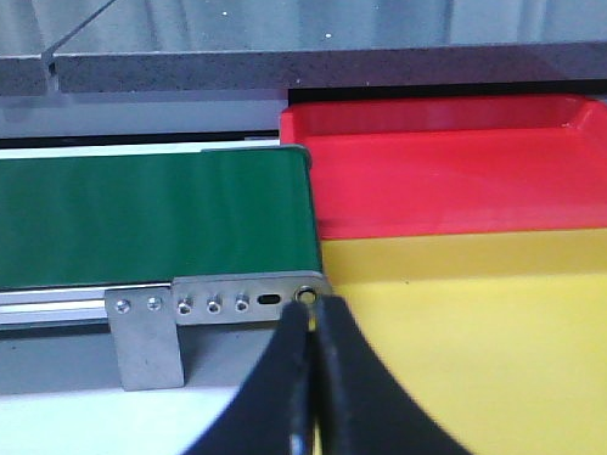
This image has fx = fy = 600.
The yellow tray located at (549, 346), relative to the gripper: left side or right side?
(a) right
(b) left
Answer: a
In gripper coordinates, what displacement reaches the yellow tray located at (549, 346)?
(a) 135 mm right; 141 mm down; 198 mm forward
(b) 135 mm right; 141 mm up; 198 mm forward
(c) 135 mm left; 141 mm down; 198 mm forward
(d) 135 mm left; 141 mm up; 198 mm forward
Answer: a
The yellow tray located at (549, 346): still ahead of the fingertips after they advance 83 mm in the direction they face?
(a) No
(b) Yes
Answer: b
